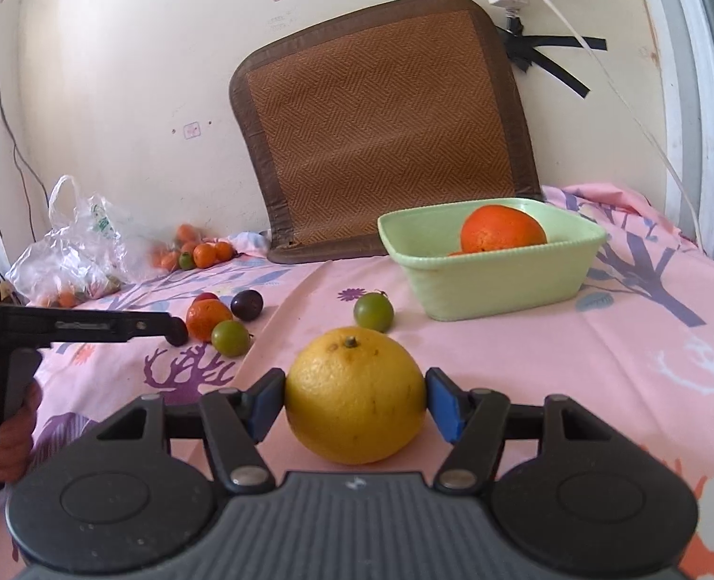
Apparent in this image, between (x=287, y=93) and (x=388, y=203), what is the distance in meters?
0.21

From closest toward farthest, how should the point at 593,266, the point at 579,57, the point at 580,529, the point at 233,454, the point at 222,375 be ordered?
the point at 580,529, the point at 233,454, the point at 222,375, the point at 593,266, the point at 579,57

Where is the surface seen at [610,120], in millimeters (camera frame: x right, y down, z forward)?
(357, -239, 357)

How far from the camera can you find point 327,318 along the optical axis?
276 millimetres

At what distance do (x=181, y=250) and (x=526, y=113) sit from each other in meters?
0.56

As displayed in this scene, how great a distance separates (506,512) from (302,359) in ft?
0.31

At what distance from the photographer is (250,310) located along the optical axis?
0.29m

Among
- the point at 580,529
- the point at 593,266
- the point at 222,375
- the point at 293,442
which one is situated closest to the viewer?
the point at 580,529

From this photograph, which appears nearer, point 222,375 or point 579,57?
point 222,375

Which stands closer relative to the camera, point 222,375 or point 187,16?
point 222,375

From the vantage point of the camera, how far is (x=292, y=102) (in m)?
0.43

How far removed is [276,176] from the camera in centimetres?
48.7

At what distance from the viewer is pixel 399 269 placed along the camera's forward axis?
0.34 meters

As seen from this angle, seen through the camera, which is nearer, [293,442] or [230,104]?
[293,442]

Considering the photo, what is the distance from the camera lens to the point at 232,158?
496mm

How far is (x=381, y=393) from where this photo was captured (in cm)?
11.4

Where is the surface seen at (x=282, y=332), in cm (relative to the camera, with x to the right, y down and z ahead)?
(-5.7, 3.3, 26.6)

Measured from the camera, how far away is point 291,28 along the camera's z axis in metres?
0.39

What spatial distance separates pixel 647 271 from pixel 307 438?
0.32 metres

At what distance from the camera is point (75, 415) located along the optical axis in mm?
193

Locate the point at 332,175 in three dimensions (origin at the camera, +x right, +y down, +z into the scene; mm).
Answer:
(-33, -157, 465)

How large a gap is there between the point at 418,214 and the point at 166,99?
46.6cm

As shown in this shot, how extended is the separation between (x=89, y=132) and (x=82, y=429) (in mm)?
640
